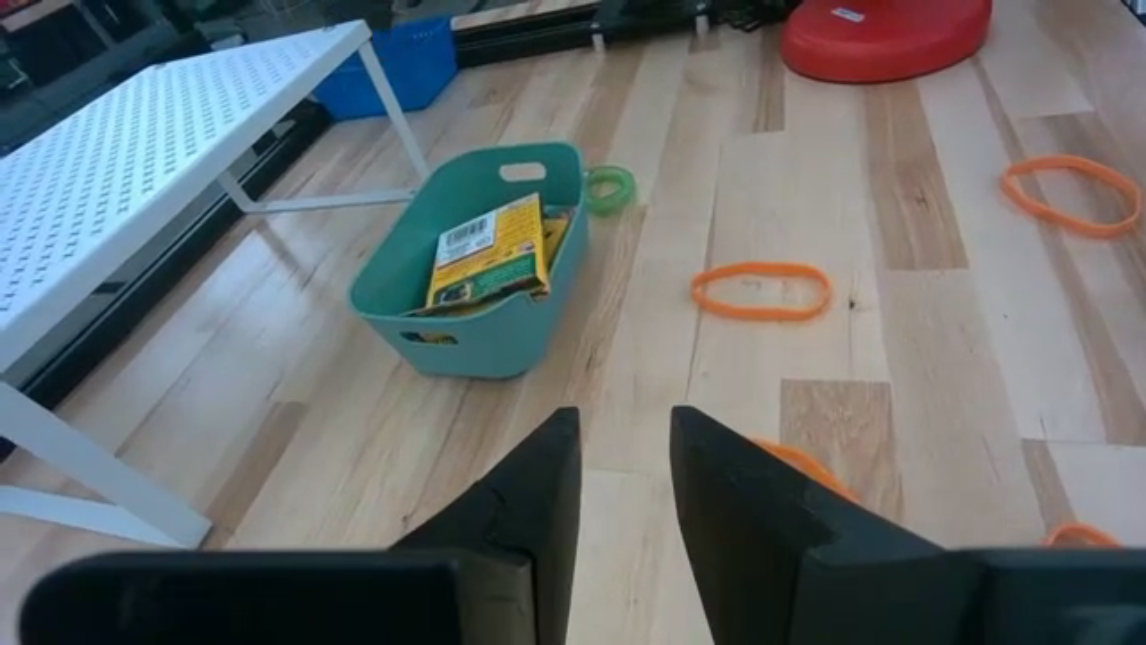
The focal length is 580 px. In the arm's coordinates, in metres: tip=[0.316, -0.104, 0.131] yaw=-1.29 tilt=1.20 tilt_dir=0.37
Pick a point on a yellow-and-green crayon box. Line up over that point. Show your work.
Yellow-and-green crayon box: at (487, 260)
Where the gripper would land: below the image
Offset right in the image ~ -0.082 m
Offset up in the image ~ 0.200 m
Image right, in the arm's axes = (cos(yaw), sin(yaw)) = (cos(-1.29), sin(-1.29)) = (0.277, -0.961)
Image up, in the arm's axes = (-sin(yaw), cos(yaw)) = (0.961, 0.277)
Move = offset right * image right + offset up * image up = -0.082 * (0.277, -0.961) + 0.200 * (0.961, 0.277) = (0.169, 0.134) m
Target = tip + move = (0.316, -0.104) + (0.169, 0.134) = (0.485, 0.030) m
Length of the move = sqrt(0.169**2 + 0.134**2) = 0.216 m
Lined up already (within 0.02 m)? 0.216 >= 0.02, so no
